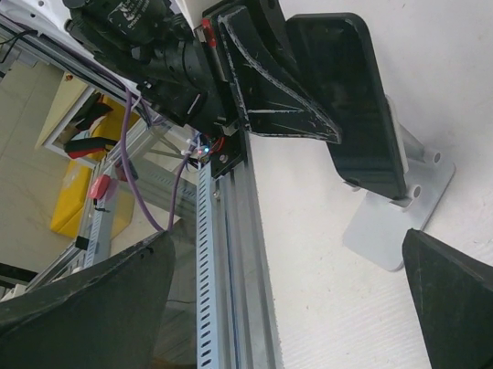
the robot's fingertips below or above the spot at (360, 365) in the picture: above
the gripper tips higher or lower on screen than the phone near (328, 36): lower
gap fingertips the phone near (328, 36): 6.1 in
